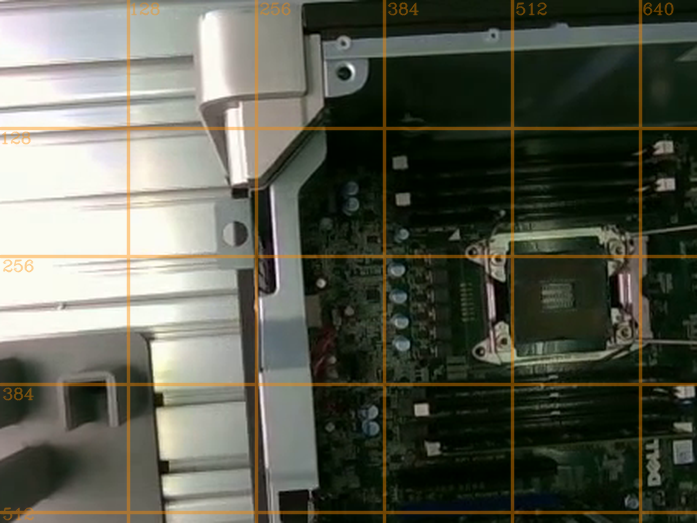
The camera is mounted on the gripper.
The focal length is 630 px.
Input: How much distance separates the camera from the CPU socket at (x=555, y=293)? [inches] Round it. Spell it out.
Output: fourteen inches
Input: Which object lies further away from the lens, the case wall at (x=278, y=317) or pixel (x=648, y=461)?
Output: pixel (x=648, y=461)
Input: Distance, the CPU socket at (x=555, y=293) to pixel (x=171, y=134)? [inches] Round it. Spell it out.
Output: nine inches
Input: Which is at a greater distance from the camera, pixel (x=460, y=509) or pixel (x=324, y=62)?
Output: pixel (x=460, y=509)
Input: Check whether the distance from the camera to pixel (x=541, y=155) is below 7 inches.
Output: no
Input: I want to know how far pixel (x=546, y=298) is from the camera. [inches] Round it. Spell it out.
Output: fourteen inches
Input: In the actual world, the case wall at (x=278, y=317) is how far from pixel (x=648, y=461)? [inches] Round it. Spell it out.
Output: ten inches
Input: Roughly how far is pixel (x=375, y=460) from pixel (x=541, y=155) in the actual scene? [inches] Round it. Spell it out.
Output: eight inches
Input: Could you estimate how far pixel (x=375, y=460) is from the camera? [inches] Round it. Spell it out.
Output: fourteen inches
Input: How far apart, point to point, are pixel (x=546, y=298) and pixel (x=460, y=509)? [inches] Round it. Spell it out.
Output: five inches
